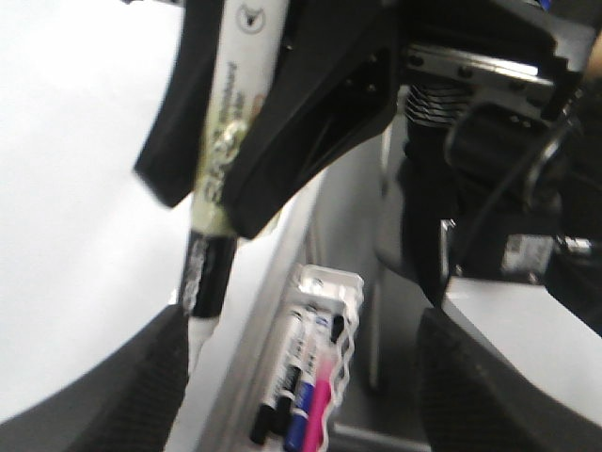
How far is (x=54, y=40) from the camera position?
0.328 m

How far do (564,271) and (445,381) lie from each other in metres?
0.451

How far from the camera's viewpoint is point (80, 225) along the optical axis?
10.97 inches

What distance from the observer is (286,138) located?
0.374ft

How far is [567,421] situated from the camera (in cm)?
6.9

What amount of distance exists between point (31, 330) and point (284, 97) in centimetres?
20.0

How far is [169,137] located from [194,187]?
0.015 m

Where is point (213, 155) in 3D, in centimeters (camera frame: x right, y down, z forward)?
(-2.2, -1.3, 11.6)

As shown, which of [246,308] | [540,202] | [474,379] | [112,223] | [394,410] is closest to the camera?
[474,379]

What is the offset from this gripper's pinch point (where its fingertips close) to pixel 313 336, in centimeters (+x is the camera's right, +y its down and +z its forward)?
(1.4, 10.7, 38.8)

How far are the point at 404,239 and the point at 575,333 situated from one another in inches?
21.43

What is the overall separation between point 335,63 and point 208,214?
50 mm

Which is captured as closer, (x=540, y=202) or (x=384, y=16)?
(x=384, y=16)

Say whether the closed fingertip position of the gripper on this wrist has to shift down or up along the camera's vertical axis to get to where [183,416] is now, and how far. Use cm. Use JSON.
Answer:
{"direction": "down", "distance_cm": 8.5}

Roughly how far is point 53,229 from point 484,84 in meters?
0.238

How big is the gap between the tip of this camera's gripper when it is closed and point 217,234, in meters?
0.034

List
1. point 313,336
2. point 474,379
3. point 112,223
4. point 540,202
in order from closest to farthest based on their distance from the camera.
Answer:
point 474,379 < point 112,223 < point 540,202 < point 313,336

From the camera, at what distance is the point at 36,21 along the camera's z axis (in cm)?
32.5

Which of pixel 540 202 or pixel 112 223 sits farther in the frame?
pixel 540 202

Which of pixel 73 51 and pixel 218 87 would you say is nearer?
pixel 218 87

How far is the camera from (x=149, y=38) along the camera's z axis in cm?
40.0

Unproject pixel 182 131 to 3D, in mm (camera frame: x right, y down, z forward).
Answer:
(-31, -20, 123)

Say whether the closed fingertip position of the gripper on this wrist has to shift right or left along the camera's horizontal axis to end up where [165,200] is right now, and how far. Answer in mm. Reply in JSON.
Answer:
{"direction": "left", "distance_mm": 37}

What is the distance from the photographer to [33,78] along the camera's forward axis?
0.303m

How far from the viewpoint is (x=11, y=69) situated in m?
0.296

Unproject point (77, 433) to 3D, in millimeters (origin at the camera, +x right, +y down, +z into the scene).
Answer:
(-30, 30, 62)

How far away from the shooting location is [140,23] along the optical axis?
1.319 ft
